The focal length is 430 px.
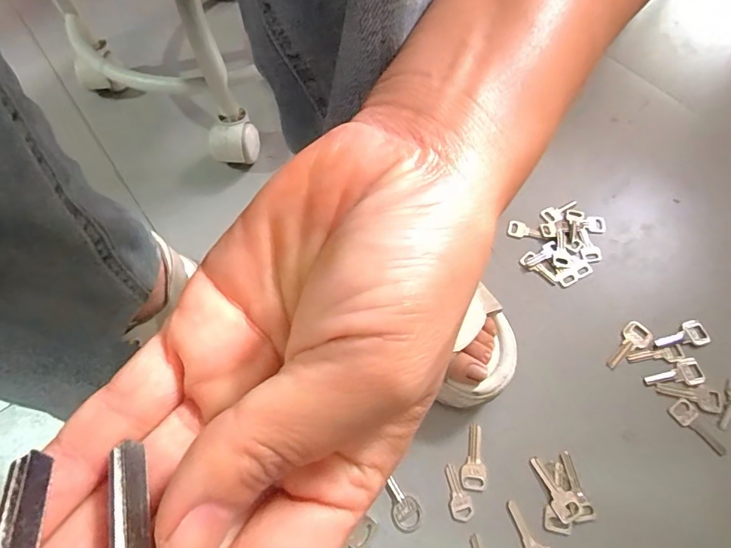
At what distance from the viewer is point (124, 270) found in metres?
0.293

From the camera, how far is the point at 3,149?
0.608 feet

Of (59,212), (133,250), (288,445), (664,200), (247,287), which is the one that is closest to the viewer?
(288,445)

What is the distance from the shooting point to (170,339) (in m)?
0.104

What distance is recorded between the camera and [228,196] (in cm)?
50.6

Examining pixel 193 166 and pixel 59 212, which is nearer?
pixel 59 212

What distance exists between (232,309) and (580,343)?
384 mm

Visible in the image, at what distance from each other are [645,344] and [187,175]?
0.515 metres

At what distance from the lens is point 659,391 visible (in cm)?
37.6

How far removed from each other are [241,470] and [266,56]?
0.184 metres

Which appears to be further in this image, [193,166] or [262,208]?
[193,166]

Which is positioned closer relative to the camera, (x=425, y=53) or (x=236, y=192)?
(x=425, y=53)

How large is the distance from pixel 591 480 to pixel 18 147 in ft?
1.548

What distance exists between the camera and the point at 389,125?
0.111 metres

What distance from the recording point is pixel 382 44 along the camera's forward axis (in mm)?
134

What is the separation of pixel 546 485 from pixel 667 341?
17.1cm

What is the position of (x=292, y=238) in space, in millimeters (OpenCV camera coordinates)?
(-18, -9, 105)

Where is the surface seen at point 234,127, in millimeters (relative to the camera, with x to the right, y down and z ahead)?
(-142, -159, 473)

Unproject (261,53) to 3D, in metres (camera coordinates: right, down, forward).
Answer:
(-0.049, -0.103, 0.203)

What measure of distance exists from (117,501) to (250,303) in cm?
4.8

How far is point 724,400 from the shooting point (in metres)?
0.367

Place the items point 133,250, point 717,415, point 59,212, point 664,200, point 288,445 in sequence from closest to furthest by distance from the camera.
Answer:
point 288,445 → point 59,212 → point 133,250 → point 717,415 → point 664,200

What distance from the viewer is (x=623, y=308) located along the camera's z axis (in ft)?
1.353
